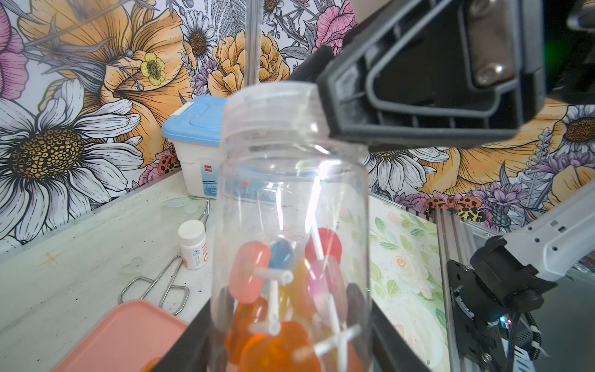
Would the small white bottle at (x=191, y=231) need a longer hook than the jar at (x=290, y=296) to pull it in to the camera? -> yes
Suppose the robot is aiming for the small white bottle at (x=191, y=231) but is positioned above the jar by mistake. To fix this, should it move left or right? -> left
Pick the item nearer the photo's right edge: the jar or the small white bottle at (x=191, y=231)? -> the jar
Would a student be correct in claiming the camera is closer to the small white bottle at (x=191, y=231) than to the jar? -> no
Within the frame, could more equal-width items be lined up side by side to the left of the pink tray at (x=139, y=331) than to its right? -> no
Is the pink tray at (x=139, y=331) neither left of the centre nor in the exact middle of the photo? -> no
